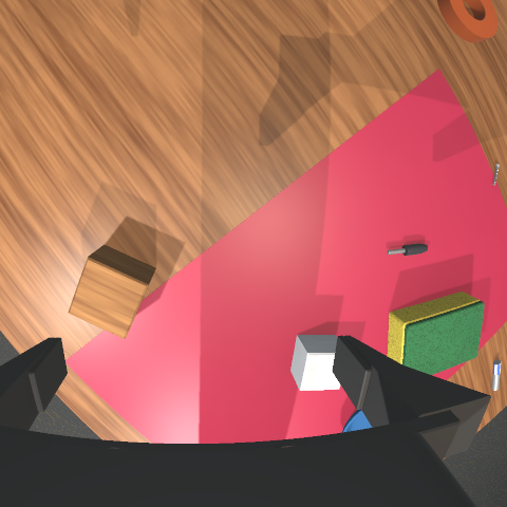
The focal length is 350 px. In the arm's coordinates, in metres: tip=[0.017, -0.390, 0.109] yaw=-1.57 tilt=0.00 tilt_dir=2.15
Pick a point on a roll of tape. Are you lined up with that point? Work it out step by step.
Roll of tape: at (466, 22)
Spot straight below the gripper: (199, 259)
Error right in the picture ≈ 0.246 m
Error up in the picture ≈ 0.229 m
Picture right, in the arm's axes = (cos(yaw), sin(yaw)) = (cos(-1.57), sin(-1.57)) = (0.001, -1.000)
Picture up, in the arm's axes = (-sin(yaw), cos(yaw)) = (1.000, 0.001)
Move = error right × picture right + error up × picture up = 0.246 × (0.001, -1.000) + 0.229 × (1.000, 0.001) = (0.229, -0.246) m
Goal = tip + move = (0.017, -0.390) + (0.229, -0.246) = (0.246, -0.636) m
Length of the move = √(0.229² + (-0.246)²) = 0.336 m
Lined up (within 0.02 m)? 0.336 ≥ 0.02, so no
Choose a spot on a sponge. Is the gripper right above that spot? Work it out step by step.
Sponge: at (436, 333)
Spot straight below the gripper: (199, 259)
Error right in the picture ≈ 0.207 m
Error up in the picture ≈ -0.059 m
Picture right, in the arm's axes = (cos(yaw), sin(yaw)) = (cos(-1.57), sin(-1.57)) = (0.001, -1.000)
Picture up, in the arm's axes = (-sin(yaw), cos(yaw)) = (1.000, 0.001)
Move = error right × picture right + error up × picture up = 0.207 × (0.001, -1.000) + (-0.059) × (1.000, 0.001) = (-0.059, -0.207) m
Goal = tip + move = (0.017, -0.390) + (-0.059, -0.207) = (-0.042, -0.597) m
Length of the move = √((-0.059)² + (-0.207)²) = 0.215 m
Lined up (within 0.02 m)? 0.215 ≥ 0.02, so no
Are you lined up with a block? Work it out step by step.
Block: at (111, 289)
Spot straight below the gripper: (199, 259)
Error right in the picture ≈ -0.060 m
Error up in the picture ≈ -0.011 m
Picture right, in the arm's axes = (cos(yaw), sin(yaw)) = (cos(-1.57), sin(-1.57)) = (0.001, -1.000)
Picture up, in the arm's axes = (-sin(yaw), cos(yaw)) = (1.000, 0.001)
Move = error right × picture right + error up × picture up = -0.060 × (0.001, -1.000) + (-0.011) × (1.000, 0.001) = (-0.011, 0.060) m
Goal = tip + move = (0.017, -0.390) + (-0.011, 0.060) = (0.006, -0.330) m
Length of the move = √((-0.011)² + 0.060²) = 0.061 m
Lined up (within 0.02 m)? 0.061 ≥ 0.02, so no
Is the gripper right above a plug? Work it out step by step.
Plug: at (410, 249)
Spot straight below the gripper: (199, 259)
Error right in the picture ≈ 0.181 m
Error up in the picture ≈ 0.010 m
Picture right, in the arm's axes = (cos(yaw), sin(yaw)) = (cos(-1.57), sin(-1.57)) = (0.001, -1.000)
Picture up, in the arm's axes = (-sin(yaw), cos(yaw)) = (1.000, 0.001)
Move = error right × picture right + error up × picture up = 0.181 × (0.001, -1.000) + 0.010 × (1.000, 0.001) = (0.010, -0.181) m
Goal = tip + move = (0.017, -0.390) + (0.010, -0.181) = (0.027, -0.571) m
Length of the move = √(0.010² + (-0.181)²) = 0.181 m
Lined up (within 0.02 m)? 0.181 ≥ 0.02, so no
